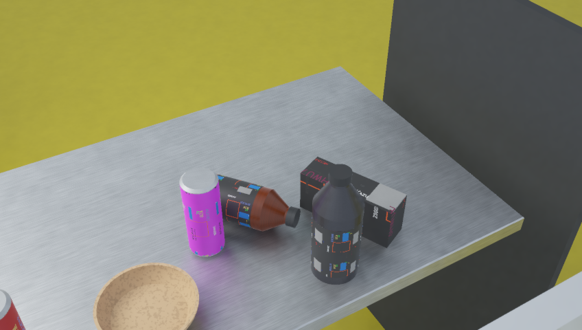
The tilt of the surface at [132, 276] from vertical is 25°.
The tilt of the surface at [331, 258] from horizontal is 90°.
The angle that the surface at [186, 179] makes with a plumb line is 88°.
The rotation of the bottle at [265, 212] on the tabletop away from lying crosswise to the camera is 22°.
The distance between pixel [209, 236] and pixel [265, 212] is 0.089 meters.
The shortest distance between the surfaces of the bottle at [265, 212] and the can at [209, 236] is 0.012 meters.
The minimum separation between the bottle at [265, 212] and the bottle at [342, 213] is 0.043 meters.
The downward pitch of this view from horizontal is 40°.
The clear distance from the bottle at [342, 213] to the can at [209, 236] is 0.132 meters.
